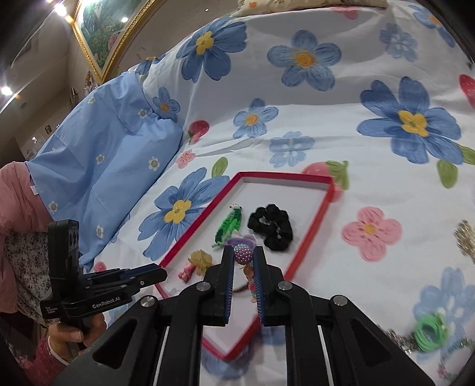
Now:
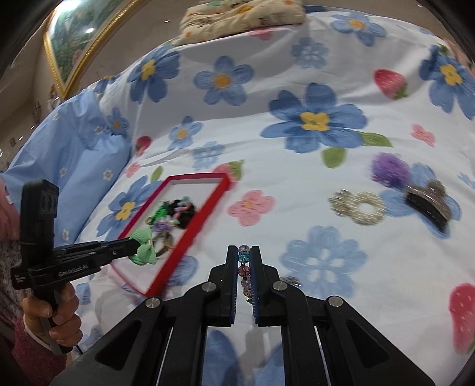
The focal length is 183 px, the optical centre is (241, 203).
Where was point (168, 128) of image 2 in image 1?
[232, 112]
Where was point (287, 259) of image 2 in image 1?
[419, 311]
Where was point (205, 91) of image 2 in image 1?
[283, 69]
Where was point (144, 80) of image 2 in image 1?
[199, 54]
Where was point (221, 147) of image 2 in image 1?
[309, 140]
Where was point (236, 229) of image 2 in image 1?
[358, 264]
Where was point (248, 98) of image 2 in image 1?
[336, 83]
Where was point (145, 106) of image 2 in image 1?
[201, 85]
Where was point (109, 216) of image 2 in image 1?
[156, 216]
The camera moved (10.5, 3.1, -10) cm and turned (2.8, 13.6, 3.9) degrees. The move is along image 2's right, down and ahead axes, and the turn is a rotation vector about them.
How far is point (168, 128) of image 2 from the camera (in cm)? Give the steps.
Same point in image 1: (232, 112)
Lens distortion: too large to triangulate
Depth by eye ≈ 61.9 cm
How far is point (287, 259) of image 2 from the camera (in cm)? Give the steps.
Same point in image 1: (419, 311)
Lens distortion: too large to triangulate
Depth by eye ≈ 22.6 cm
